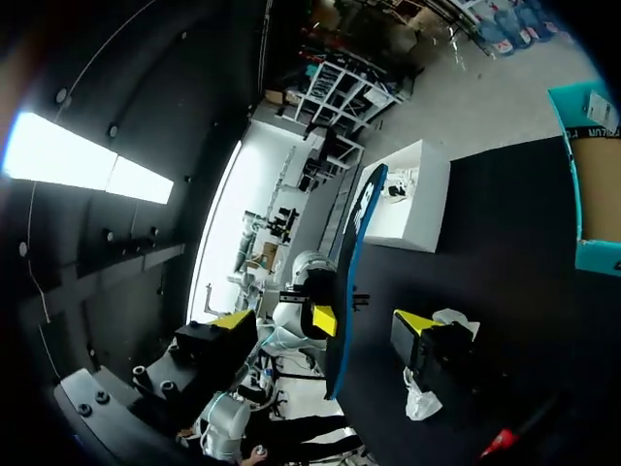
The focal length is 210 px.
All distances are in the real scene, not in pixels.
Say how far the point at (272, 148) is from the point at (214, 159). A rough figure will do. Use a full sentence.
=> A straight line from the point at (272, 148) to the point at (214, 159) would be 1.4 metres long.
Is it the point at (259, 202) or the point at (449, 238) that's closer to the camera? Use a full sentence.
=> From the camera's viewpoint, the closer of the point at (259, 202) and the point at (449, 238) is the point at (449, 238).
Is the point at (327, 231) at less than 3 metres from the camera?
=> Yes
closer one? the point at (313, 326) / the point at (272, 148)
Use a full sentence.
=> Of the point at (313, 326) and the point at (272, 148), the lower depth value goes to the point at (313, 326).
How far is the point at (219, 285) from where the picture was taken? A rough figure will do. Use a full sentence.
=> Measured from the camera, the point at (219, 285) is 4.3 metres away.
How far off is the point at (219, 285) from the point at (449, 238)? A rough figure will do. Use a full sentence.
=> The point at (219, 285) lies at a distance from the point at (449, 238) of about 4.9 metres.
From the camera, how far is the point at (214, 159)? A rough figure will do. Use a full sentence.
=> The depth at the point at (214, 159) is 4.0 metres.
How far apart are the point at (327, 231) and the point at (259, 202) in real space, point to point? A rough figure will do. Use a full sentence.
=> The estimated distance from the point at (259, 202) to the point at (327, 231) is 3.3 metres.
